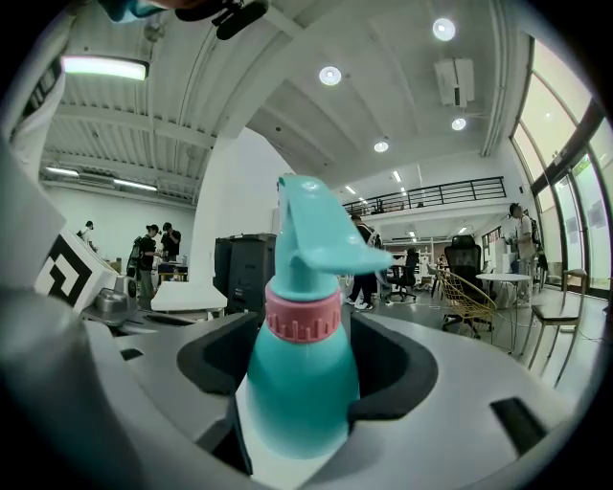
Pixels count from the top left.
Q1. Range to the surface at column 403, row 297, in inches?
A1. 102.9 inches.

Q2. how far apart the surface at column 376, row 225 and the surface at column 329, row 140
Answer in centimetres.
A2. They're about 410.6 centimetres apart.

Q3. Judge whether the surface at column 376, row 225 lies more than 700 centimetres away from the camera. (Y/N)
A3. N.

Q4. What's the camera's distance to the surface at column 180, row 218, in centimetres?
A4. It's about 349.5 centimetres away.

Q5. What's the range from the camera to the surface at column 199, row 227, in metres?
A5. The camera is 1.354 metres from the surface at column 199, row 227.

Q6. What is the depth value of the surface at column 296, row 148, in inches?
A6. 227.3 inches.

